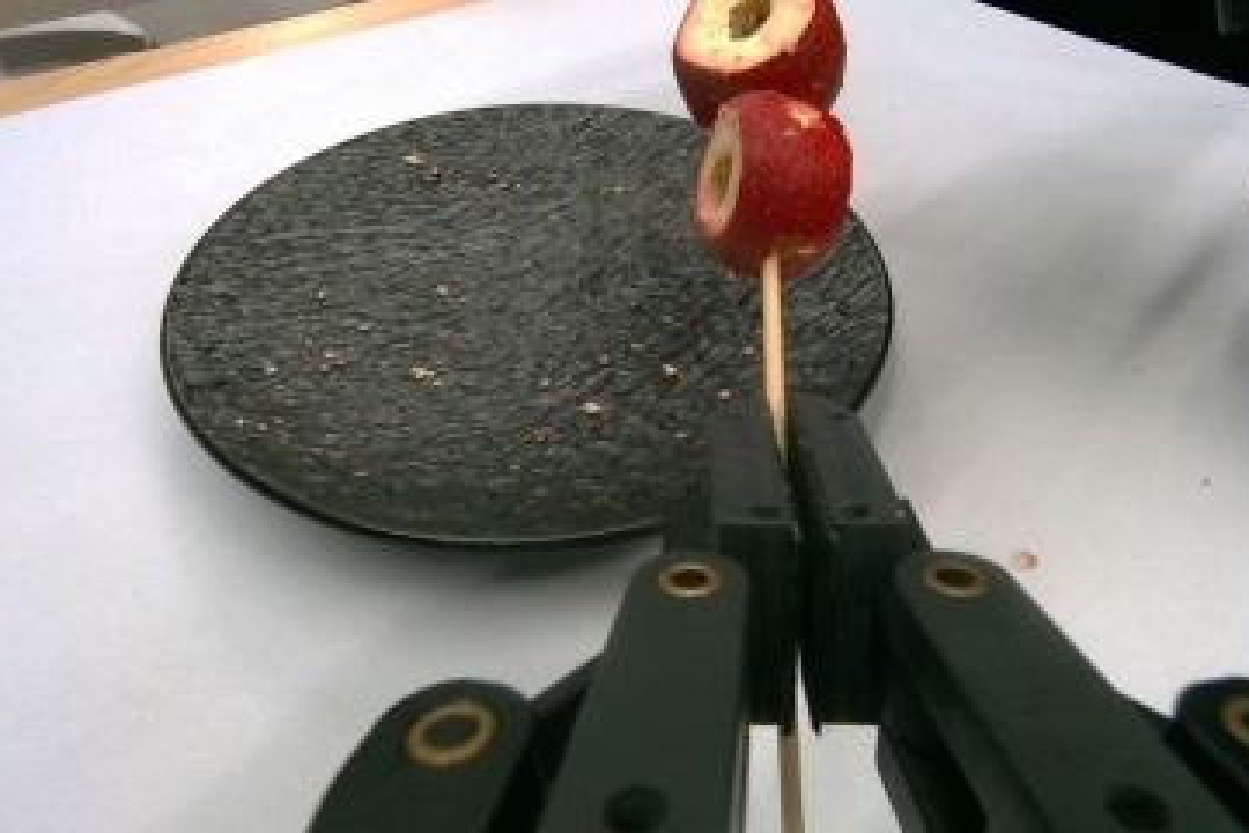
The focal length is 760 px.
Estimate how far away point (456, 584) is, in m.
0.18
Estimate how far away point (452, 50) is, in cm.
38.6
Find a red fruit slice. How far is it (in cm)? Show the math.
Position in the image: (754, 43)
Endpoints: (674, 62), (844, 62)
Span in the image = 844 - 674 = 170 px
Real span ≈ 3.2 cm
Distance from the camera = focal length * real span / span in the image = 760 * 3.2 / 170 = 14.3 cm
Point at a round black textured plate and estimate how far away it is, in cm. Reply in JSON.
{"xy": [463, 338], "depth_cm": 22.2}
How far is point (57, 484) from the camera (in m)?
0.19
